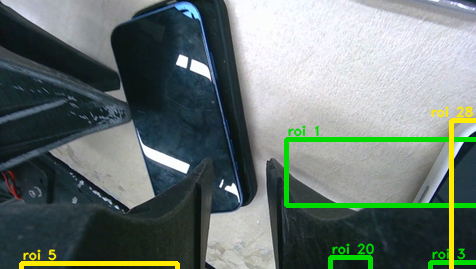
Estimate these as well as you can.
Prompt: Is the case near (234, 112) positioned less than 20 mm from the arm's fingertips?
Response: no

